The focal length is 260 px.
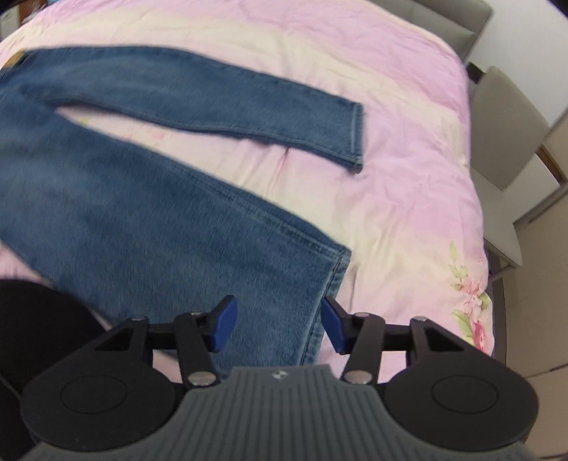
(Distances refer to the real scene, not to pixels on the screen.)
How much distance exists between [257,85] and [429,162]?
1.091 feet

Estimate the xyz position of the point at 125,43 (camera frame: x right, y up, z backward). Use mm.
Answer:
(-346, 440, -393)

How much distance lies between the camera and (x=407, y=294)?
288 millimetres

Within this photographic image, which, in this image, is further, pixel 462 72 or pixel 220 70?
pixel 462 72

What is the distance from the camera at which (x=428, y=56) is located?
0.595 meters

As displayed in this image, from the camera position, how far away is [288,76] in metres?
0.434

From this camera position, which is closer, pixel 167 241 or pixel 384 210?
pixel 167 241

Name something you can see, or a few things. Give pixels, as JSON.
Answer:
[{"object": "grey chair", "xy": [511, 142]}]

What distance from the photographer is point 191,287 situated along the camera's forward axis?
9.19 inches

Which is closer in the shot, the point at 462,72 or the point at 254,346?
the point at 254,346

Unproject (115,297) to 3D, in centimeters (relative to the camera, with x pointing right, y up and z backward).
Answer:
(-15.5, -5.5, -21.2)

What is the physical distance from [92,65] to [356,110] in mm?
536

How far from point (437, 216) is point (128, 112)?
1.626 feet

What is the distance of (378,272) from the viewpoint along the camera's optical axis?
295mm

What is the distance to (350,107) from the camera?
0.428 meters

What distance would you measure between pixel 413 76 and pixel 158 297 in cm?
76.8

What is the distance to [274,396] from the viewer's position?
5.1 cm

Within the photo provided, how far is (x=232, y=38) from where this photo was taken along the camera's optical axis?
1.522 feet
